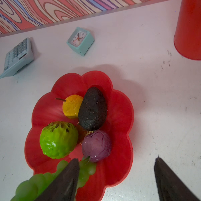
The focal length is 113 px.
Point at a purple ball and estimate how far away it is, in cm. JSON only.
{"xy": [97, 145], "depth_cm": 20.4}
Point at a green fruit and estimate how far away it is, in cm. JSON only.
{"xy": [58, 139], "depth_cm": 21.4}
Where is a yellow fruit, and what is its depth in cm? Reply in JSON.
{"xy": [72, 105], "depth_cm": 24.5}
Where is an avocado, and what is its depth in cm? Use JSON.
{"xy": [92, 109], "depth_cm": 22.2}
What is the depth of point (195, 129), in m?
0.21
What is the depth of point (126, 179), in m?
0.22
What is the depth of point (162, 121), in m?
0.23
